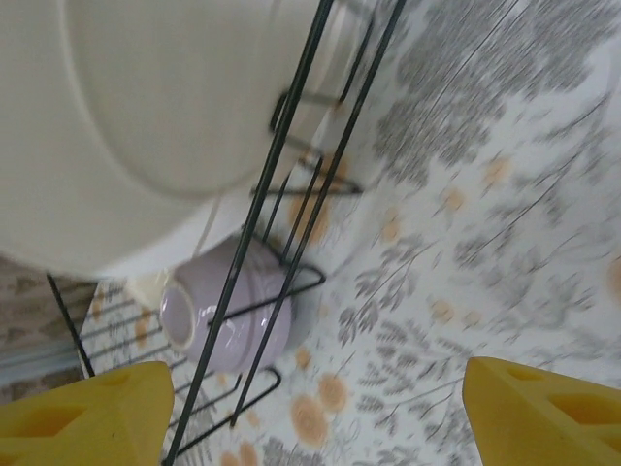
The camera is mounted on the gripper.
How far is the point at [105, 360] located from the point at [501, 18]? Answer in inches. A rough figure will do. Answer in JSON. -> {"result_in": 28}
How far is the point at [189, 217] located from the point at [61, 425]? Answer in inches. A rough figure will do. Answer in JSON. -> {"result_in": 4}
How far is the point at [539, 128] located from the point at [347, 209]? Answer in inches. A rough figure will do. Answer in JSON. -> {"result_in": 5}
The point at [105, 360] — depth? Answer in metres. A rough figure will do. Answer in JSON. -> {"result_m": 0.64}
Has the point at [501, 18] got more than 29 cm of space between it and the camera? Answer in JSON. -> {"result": false}
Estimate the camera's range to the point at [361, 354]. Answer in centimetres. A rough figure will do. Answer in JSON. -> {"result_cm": 28}
